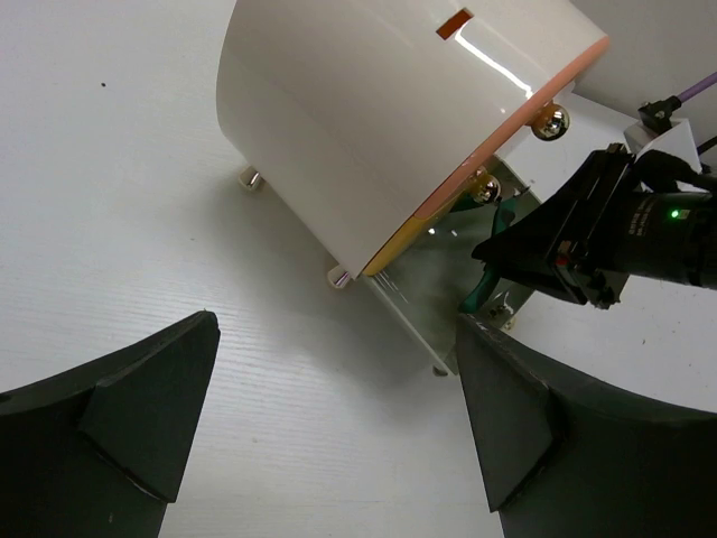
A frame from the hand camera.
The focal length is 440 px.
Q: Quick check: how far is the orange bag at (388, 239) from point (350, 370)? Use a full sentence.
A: I can't spot any orange bag.
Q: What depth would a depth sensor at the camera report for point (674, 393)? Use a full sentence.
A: Along the camera's viewing axis, point (674, 393) is 521 millimetres out.
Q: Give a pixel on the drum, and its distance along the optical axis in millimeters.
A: (359, 122), 237 millimetres
